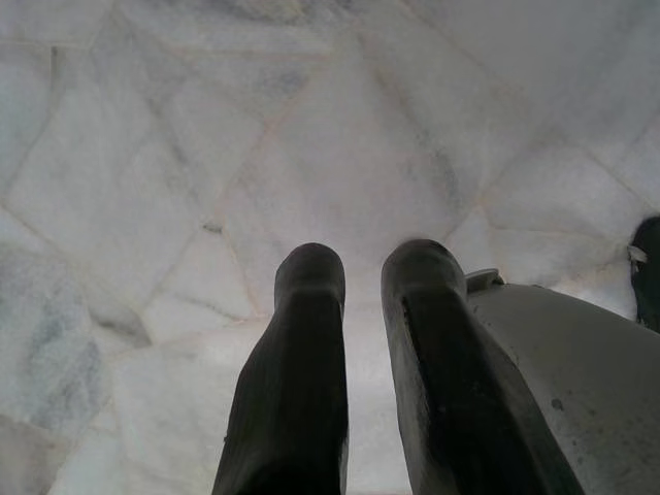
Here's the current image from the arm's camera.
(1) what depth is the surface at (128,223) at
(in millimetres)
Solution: ~653 mm.
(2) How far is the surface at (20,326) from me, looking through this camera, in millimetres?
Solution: ~709 mm.
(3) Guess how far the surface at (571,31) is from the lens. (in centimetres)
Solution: ~53 cm.
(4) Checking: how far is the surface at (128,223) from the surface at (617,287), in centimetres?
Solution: ~72 cm.
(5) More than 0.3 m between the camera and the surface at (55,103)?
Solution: Yes.
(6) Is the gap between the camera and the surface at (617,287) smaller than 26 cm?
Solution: No.
